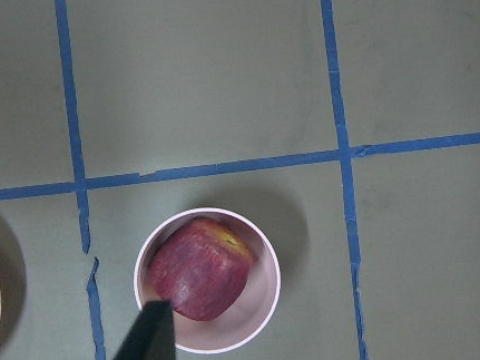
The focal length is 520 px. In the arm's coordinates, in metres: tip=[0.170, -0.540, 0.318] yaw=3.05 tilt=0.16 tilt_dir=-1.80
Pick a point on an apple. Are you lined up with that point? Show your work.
Apple: at (199, 270)
Spot straight below the gripper: (299, 203)
Gap right in the image ≈ -0.081 m
Gap up in the image ≈ -0.044 m
Image right, in the arm's axes = (cos(yaw), sin(yaw)) = (cos(3.05), sin(3.05)) = (-0.996, 0.091)
Image up, in the arm's axes = (-sin(yaw), cos(yaw)) = (-0.091, -0.996)
Move = gap right × image right + gap up × image up = -0.081 × (-0.996, 0.091) + (-0.044) × (-0.091, -0.996) = (0.085, 0.036) m
Target = tip + move = (0.170, -0.540) + (0.085, 0.036) = (0.255, -0.504) m
Distance to move = √(0.085² + 0.036²) = 0.092 m
Lined up (within 0.02 m)? 0.092 ≥ 0.02, so no
